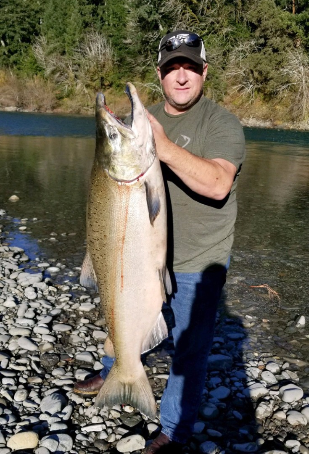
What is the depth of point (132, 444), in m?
2.84
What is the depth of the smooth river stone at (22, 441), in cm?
277.9
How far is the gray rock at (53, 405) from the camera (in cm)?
317.2
